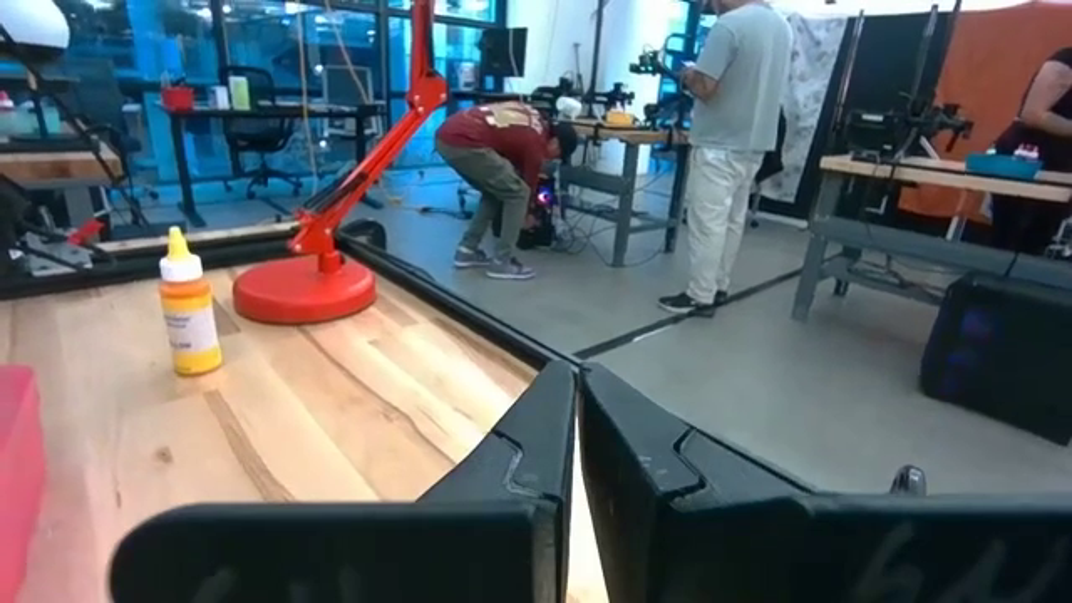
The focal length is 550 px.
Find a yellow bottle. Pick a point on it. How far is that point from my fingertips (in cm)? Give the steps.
Where the fingertips would meet: pixel (586, 396), depth ≈ 10.9 cm
Yellow bottle: pixel (185, 287), depth ≈ 42.4 cm
Ahead = object depth - fingertip depth = 42.4 - 10.9 = 31.5 cm
Right of the fingertips ≈ -28.3 cm
Down from the fingertips ≈ -3.1 cm
Straight-line distance = √(ahead² + right² + down²) = √(31.5² + (-28.3)² + (-3.1)²) = 42.5 cm
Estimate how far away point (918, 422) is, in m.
1.790
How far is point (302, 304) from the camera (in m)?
0.543
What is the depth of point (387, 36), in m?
3.650
